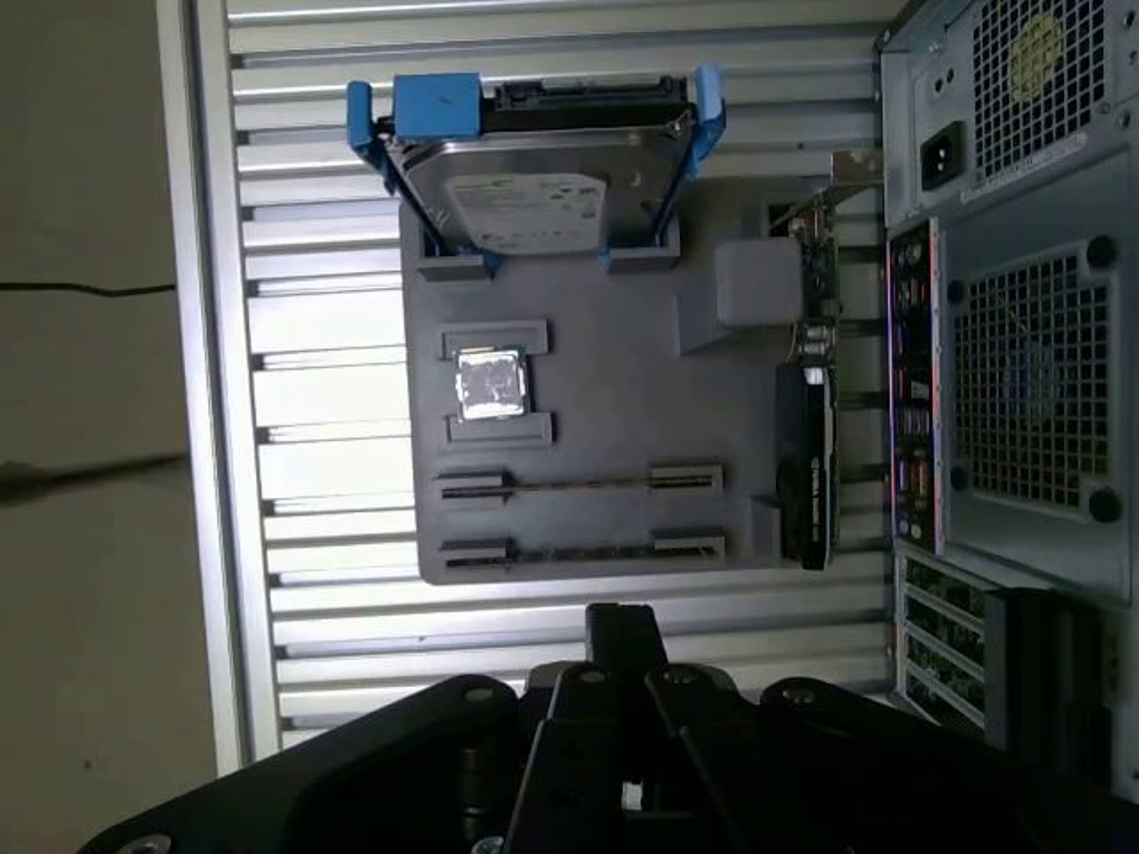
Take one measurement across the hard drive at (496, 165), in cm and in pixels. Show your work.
True size ≈ 11.2 cm
Edges: (376, 168), (700, 161)
Size in the image = sqrt((700 - 376)^2 + (168 - 161)^2) = 324 px
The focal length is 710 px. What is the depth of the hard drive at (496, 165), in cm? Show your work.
Distance from the camera = focal length * true size / size in the image = 710 * 11.2 / 324 = 24.5 cm
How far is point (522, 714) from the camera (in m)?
0.110
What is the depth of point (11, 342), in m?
1.158
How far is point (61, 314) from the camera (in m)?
1.154
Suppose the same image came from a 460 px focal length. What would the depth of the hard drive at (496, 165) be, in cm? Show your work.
Distance from the camera = focal length * true size / size in the image = 460 * 11.2 / 324 = 15.9 cm
